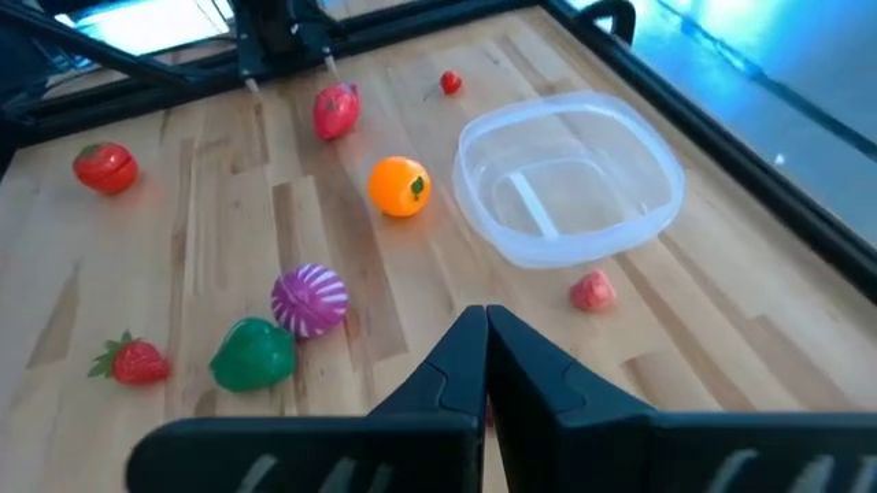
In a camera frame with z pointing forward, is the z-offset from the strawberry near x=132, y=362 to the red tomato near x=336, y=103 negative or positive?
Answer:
positive
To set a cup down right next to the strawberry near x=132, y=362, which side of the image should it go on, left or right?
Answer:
left
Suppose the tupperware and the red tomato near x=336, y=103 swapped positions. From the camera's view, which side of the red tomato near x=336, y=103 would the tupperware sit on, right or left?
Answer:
left
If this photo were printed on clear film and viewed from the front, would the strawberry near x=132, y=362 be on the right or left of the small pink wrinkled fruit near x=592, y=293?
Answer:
left
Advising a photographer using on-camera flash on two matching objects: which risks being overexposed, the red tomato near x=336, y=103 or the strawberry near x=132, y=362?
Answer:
the strawberry
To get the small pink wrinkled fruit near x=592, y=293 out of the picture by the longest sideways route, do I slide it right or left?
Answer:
left
